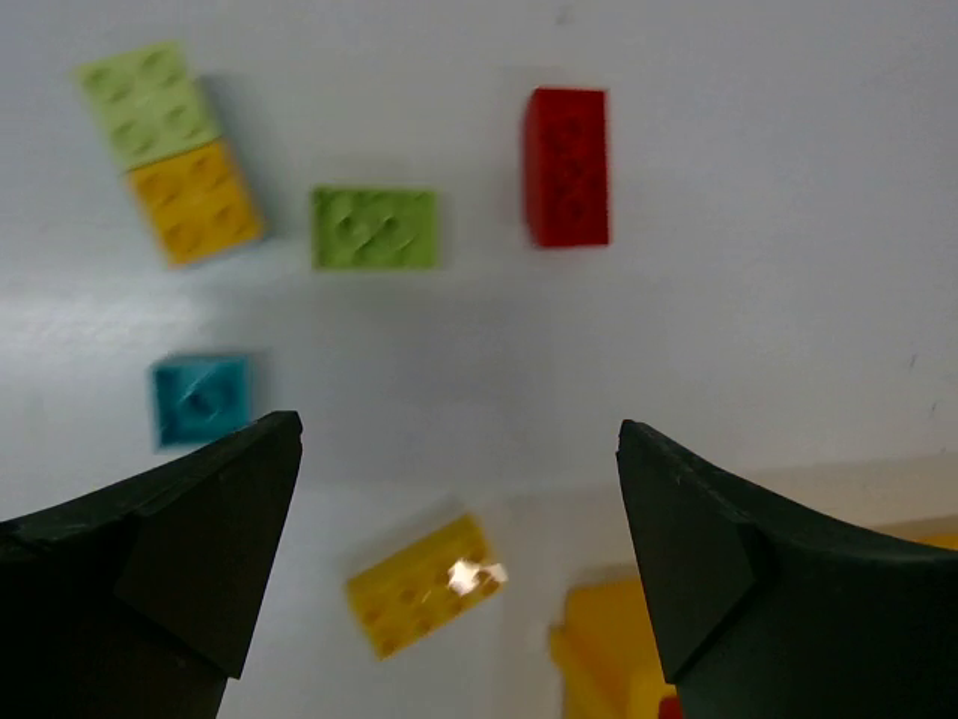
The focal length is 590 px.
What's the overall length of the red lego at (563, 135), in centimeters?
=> Looks like 6.3 centimeters.
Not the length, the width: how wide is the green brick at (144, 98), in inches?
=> Roughly 1.2 inches.
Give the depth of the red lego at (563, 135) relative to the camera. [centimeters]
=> 23.9 centimeters or so.
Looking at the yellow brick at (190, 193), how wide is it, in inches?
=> Maybe 1.2 inches.
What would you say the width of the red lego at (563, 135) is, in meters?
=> 0.034 meters wide.
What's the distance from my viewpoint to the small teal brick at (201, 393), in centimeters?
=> Roughly 20.8 centimeters.
